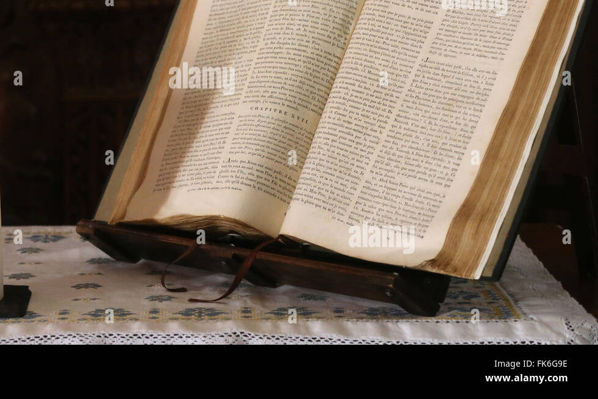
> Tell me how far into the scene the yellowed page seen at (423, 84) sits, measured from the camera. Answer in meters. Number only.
1.23
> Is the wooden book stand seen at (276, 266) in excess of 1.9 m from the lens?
no
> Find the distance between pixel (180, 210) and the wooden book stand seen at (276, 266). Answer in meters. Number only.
0.11
